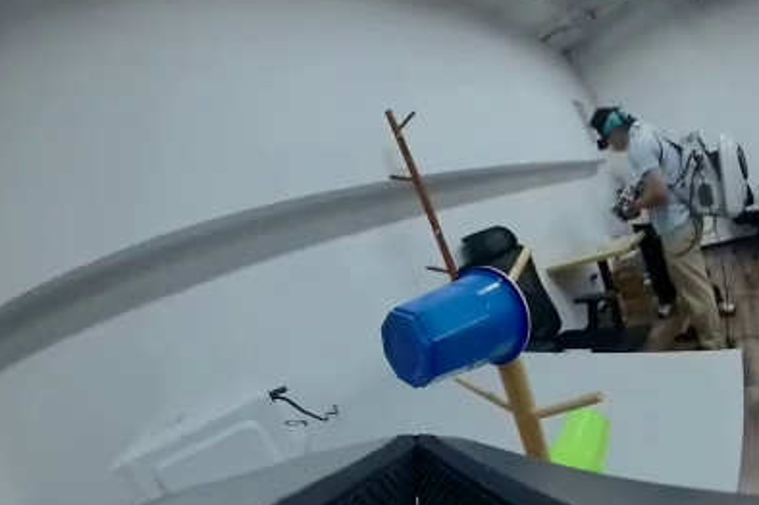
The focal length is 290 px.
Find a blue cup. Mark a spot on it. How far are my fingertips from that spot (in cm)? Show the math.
Where the fingertips would meet: at (432, 426), depth ≈ 11.0 cm
Blue cup: at (474, 322), depth ≈ 16.2 cm
Ahead = object depth − fingertip depth = 16.2 − 11.0 = 5.2 cm
Right of the fingertips ≈ 2.7 cm
Down from the fingertips ≈ -3.6 cm
Distance = √(ahead² + right² + down²) = √(5.2² + 2.7² + (-3.6)²) = 6.9 cm
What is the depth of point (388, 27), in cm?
134.6
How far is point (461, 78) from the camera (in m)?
1.611
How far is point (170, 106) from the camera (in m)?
0.742
